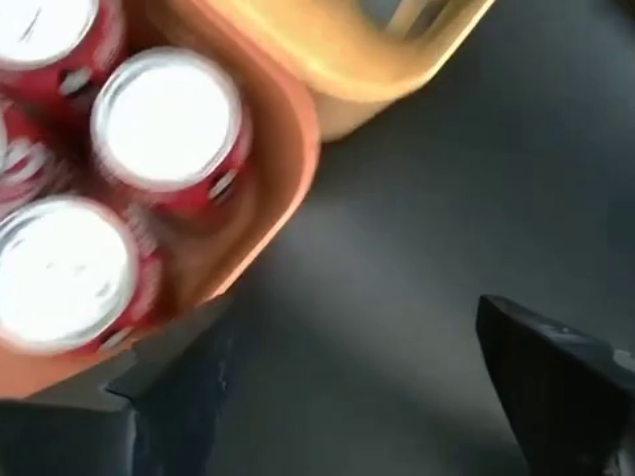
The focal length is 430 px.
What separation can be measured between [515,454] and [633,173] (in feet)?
0.822

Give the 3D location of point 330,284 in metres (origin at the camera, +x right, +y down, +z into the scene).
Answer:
(0.009, 0.033, 0.299)

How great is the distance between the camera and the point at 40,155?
0.177m

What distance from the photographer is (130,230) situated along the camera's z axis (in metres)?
0.175

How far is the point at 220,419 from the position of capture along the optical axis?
0.900ft

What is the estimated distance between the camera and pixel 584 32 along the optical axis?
37.1 centimetres

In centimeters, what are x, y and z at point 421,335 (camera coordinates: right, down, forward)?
(7.4, 7.0, 30.6)

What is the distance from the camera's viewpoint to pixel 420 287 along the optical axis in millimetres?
311

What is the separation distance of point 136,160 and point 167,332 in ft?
0.353

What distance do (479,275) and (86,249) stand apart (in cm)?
26.4

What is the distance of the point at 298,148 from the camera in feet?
0.614

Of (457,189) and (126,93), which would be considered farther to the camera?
(457,189)

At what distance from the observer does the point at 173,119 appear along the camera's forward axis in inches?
6.69

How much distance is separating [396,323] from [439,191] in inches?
4.12

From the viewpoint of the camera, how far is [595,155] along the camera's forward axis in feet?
1.165

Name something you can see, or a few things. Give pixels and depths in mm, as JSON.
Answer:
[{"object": "can tops", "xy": [164, 113], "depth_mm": 170}]

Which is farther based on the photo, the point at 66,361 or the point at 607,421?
the point at 66,361

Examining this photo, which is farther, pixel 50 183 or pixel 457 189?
pixel 457 189
